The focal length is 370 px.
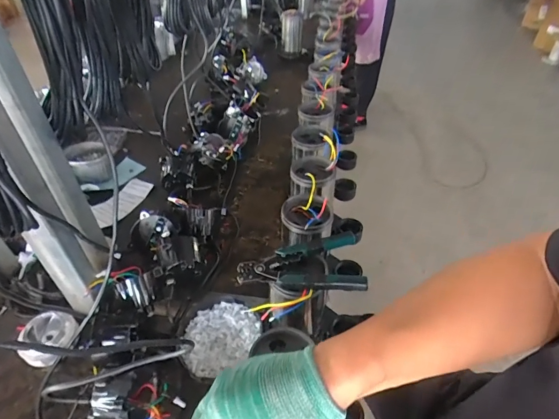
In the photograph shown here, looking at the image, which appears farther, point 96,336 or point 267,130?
point 267,130

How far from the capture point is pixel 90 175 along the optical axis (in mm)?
977

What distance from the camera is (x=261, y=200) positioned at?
3.112ft

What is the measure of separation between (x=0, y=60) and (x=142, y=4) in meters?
0.302

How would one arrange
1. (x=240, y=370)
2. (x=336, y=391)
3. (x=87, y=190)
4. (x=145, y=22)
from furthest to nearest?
(x=87, y=190) → (x=145, y=22) → (x=240, y=370) → (x=336, y=391)

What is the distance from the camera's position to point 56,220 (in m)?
0.519

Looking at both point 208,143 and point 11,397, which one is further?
point 208,143

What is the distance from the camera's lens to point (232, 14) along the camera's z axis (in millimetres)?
2032

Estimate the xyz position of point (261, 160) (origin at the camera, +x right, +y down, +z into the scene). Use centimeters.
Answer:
(-5.3, -13.9, 106.9)

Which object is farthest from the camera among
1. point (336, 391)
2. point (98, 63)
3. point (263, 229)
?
point (263, 229)

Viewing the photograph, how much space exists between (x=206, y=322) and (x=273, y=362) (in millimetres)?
384

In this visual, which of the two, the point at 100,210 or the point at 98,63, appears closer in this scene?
the point at 98,63

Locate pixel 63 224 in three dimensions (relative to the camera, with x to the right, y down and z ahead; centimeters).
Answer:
(-31.2, 2.2, 53.3)

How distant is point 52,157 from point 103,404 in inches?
14.23

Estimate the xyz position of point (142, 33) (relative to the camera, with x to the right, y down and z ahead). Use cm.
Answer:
(-25.7, -33.0, 69.6)

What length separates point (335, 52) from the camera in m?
1.223

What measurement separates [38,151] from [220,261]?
0.402 m

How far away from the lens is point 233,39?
1.649 meters

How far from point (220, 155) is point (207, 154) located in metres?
0.036

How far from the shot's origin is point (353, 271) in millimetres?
743

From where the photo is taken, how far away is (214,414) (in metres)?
0.280

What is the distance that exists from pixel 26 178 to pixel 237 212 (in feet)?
1.593

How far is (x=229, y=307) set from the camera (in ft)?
2.206
